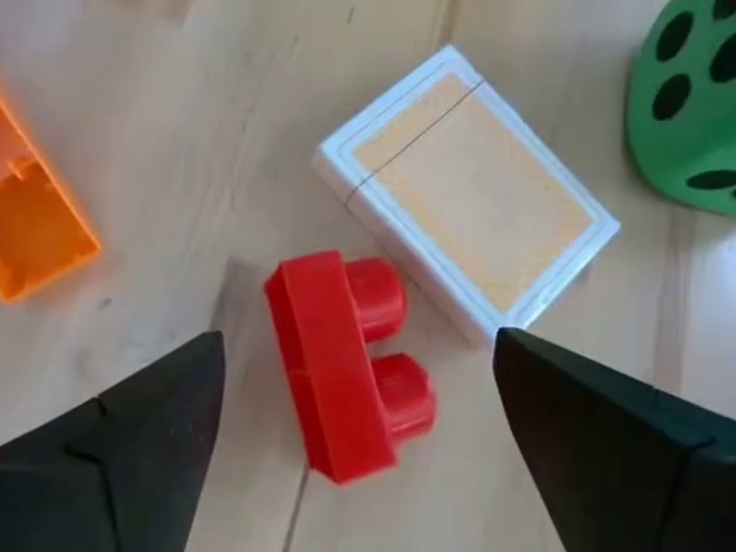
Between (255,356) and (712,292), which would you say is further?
(712,292)

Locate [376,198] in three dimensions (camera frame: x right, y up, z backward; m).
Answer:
(0.002, 0.025, -0.165)

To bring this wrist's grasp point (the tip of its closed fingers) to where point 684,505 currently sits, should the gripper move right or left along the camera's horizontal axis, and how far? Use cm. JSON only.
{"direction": "right", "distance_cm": 3.7}

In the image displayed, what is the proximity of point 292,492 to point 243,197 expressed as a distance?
3.96 inches

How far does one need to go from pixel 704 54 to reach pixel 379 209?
4.90 inches

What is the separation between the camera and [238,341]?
0.538 feet

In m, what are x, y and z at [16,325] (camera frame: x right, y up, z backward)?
(-0.112, -0.016, -0.149)

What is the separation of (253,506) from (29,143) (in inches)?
4.95

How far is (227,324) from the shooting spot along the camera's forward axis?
164 millimetres

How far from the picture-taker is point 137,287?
6.28 inches

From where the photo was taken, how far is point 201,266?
0.544 feet

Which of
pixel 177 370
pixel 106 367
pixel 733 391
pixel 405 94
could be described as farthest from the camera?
pixel 733 391

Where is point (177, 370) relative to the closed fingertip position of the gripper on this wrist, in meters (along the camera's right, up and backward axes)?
(-0.033, 0.002, 0.028)

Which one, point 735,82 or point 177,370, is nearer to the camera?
point 177,370

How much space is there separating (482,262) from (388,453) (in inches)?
2.73

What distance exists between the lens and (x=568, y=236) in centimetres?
17.9

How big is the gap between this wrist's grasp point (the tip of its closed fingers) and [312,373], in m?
0.035

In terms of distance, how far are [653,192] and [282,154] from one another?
15.2 cm

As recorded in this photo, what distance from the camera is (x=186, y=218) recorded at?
0.168 meters

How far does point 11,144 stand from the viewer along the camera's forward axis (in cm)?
13.2

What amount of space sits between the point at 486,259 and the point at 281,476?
9.7cm

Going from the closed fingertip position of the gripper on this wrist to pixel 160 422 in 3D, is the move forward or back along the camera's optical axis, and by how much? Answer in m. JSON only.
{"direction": "back", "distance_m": 0.040}

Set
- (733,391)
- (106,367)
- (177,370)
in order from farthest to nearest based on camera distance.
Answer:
(733,391)
(106,367)
(177,370)

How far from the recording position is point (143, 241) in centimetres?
16.3

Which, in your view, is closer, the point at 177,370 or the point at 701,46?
the point at 177,370

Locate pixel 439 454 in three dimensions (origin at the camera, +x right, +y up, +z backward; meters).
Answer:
(0.024, -0.061, -0.172)

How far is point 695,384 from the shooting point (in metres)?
0.201
